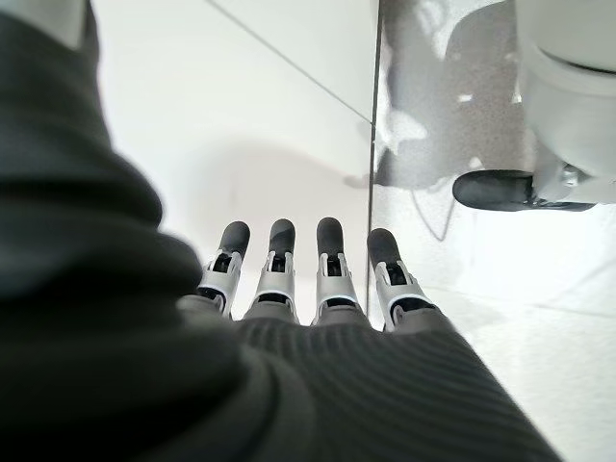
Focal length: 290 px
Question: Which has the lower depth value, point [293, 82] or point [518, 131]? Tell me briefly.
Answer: Point [293, 82], it seems.

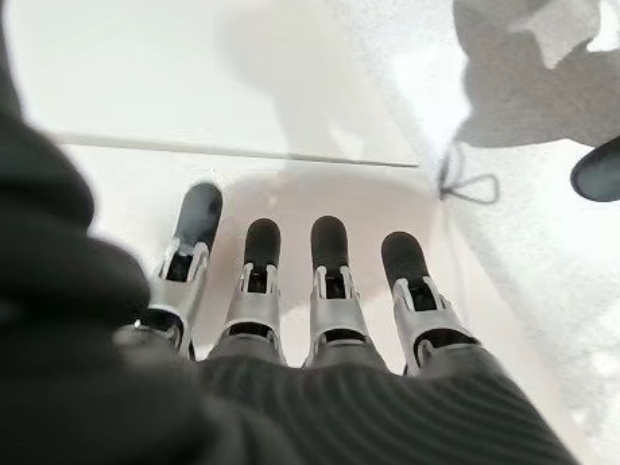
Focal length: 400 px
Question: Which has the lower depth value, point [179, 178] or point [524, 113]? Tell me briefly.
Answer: Point [179, 178], it seems.

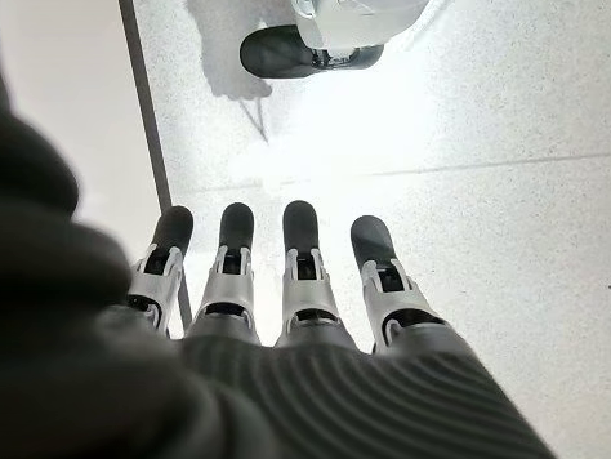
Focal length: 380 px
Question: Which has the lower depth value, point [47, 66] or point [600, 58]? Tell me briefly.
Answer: Point [47, 66], it seems.

